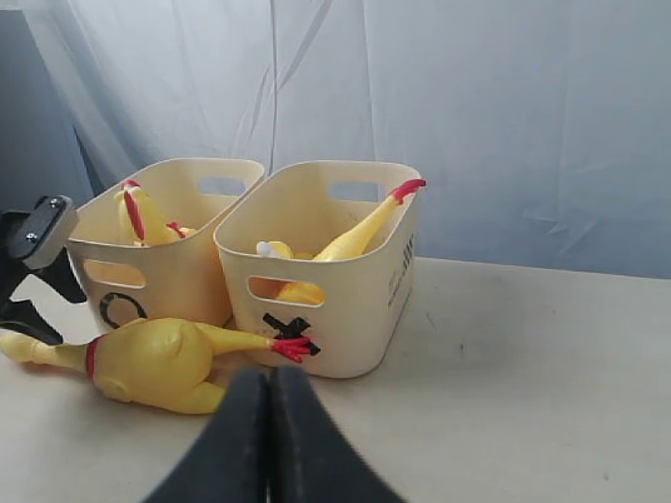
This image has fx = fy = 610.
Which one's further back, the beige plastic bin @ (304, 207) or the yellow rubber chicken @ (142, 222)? The beige plastic bin.
